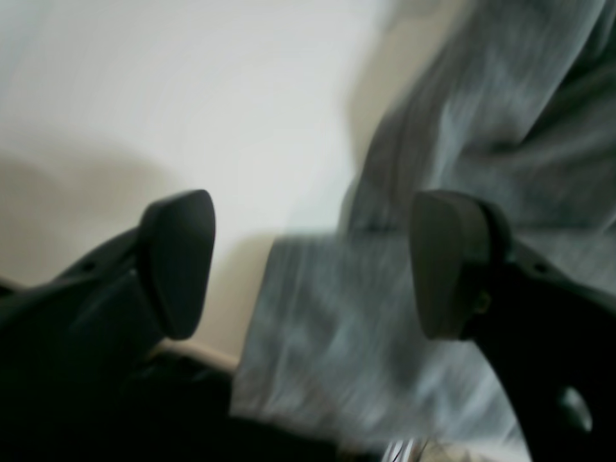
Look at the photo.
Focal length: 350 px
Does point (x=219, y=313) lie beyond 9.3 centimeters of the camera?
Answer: Yes
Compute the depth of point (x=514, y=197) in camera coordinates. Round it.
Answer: Roughly 21 centimeters
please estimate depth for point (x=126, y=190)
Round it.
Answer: Roughly 22 centimeters
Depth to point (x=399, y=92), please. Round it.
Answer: Roughly 22 centimeters
